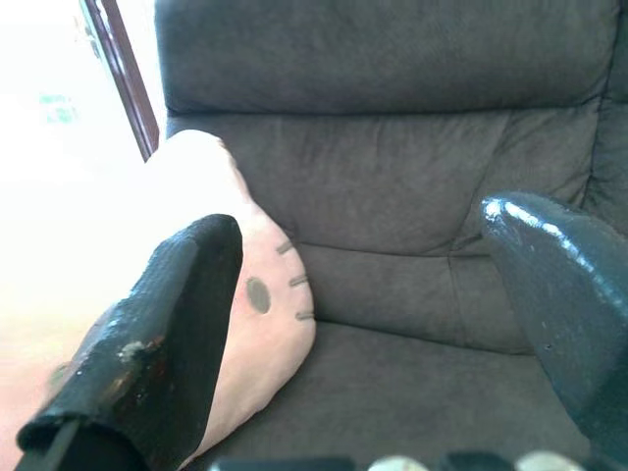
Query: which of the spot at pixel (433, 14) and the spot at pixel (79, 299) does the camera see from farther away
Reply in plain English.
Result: The spot at pixel (433, 14).
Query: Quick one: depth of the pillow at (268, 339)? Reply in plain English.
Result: 438 mm from the camera.
